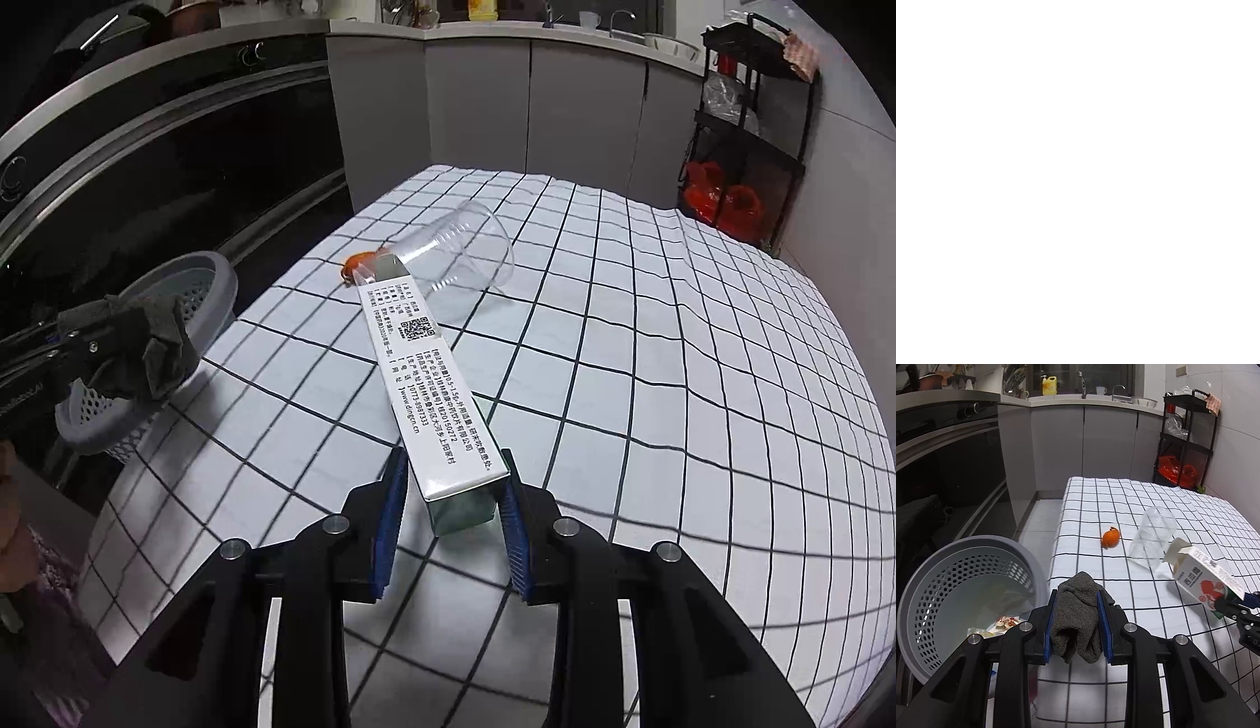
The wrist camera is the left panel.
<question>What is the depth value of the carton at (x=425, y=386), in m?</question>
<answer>approx. 0.112 metres</answer>
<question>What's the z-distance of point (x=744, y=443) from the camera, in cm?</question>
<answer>approx. 16.2 centimetres</answer>
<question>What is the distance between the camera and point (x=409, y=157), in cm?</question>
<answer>approx. 95.5 centimetres</answer>
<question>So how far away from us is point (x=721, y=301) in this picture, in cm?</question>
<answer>approx. 25.5 centimetres</answer>
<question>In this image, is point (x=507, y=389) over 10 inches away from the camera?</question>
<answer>no</answer>
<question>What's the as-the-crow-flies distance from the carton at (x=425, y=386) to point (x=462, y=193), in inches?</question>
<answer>approx. 14.7 inches</answer>
